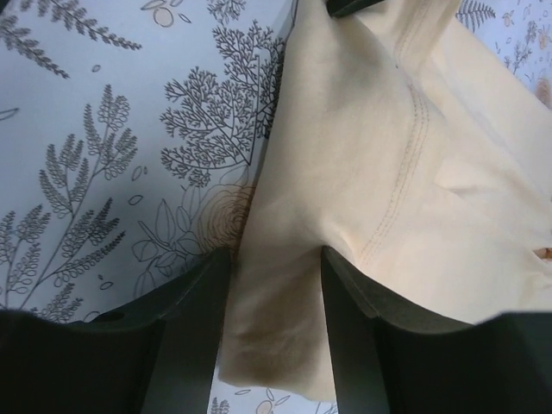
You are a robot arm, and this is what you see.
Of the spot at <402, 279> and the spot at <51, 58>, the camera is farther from the spot at <402, 279>.
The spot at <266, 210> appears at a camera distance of 144 mm.
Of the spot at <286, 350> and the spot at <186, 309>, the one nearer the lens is the spot at <186, 309>.
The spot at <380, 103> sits 143 mm from the camera.
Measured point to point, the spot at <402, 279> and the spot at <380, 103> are 120 mm apart.
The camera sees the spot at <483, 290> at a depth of 267 mm.
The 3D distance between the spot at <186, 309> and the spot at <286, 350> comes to 91 mm.
